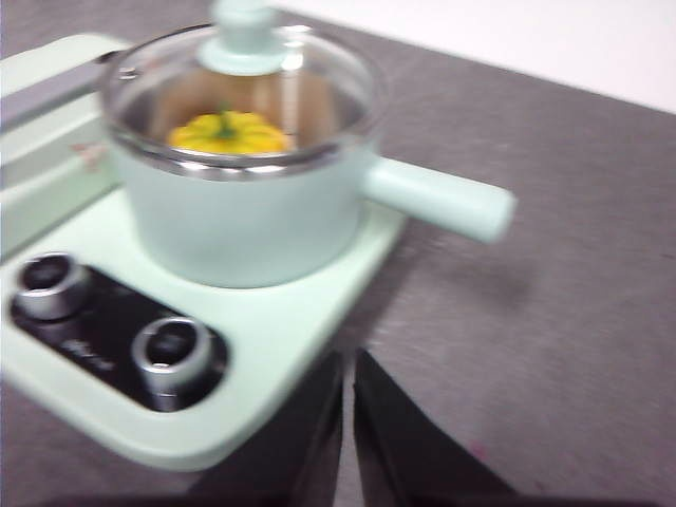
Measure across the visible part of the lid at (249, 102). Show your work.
Actual span: about 14.9 cm
Opposite edges: (102, 102), (382, 102)
Apparent span = 382 - 102 = 280 px
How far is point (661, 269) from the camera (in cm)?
39.8
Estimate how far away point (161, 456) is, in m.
0.21
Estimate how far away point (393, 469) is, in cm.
7.2
